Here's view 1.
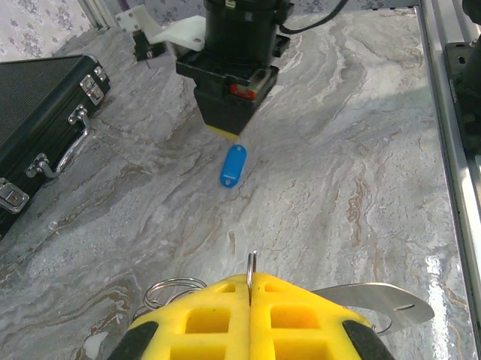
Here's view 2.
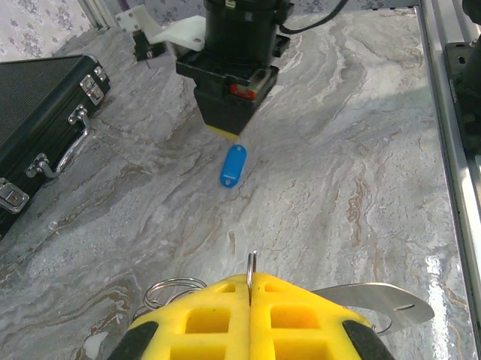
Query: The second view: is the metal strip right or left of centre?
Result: Right
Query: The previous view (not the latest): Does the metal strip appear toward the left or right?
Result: Right
